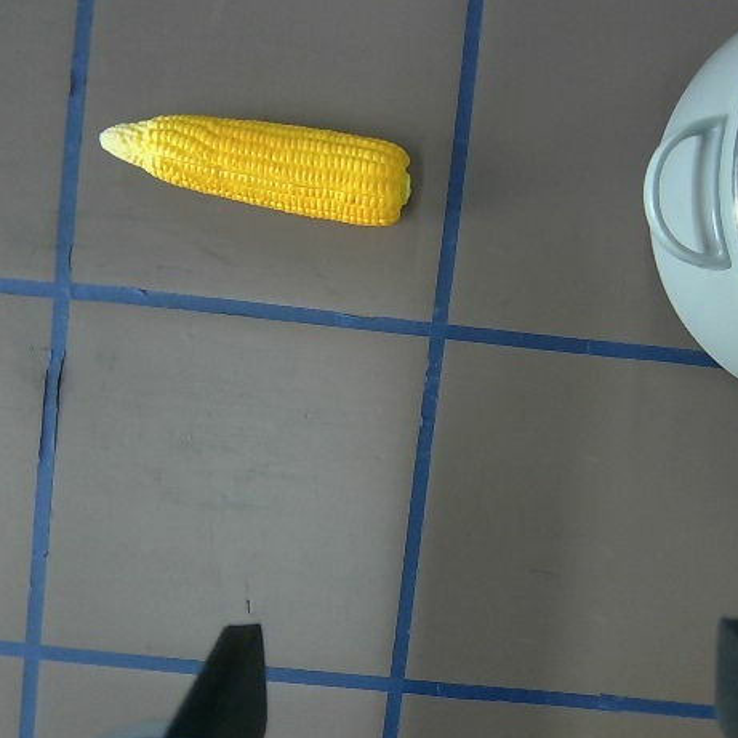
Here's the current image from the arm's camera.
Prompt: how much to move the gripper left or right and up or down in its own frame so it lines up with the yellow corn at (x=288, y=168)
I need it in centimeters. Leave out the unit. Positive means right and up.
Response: (-9.1, 14.5)

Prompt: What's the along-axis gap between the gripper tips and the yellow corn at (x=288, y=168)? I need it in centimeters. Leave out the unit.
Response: 27.9

